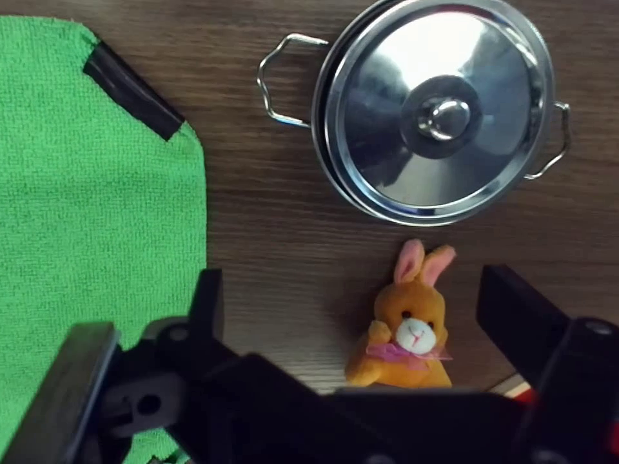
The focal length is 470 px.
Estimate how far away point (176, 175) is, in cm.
23.7
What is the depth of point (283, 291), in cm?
25.7
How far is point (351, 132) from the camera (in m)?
0.201
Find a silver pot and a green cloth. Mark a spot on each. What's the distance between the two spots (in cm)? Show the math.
Silver pot: pixel (432, 107), depth ≈ 19.8 cm
Green cloth: pixel (33, 211), depth ≈ 24.0 cm
Gap across the image ≈ 19.2 cm
Depth gap = 24.0 - 19.8 = 4.2 cm
Straight-line distance = sqrt(gap across the image^2 + depth gap^2) = sqrt(19.2^2 + 4.2^2) = 19.7 cm
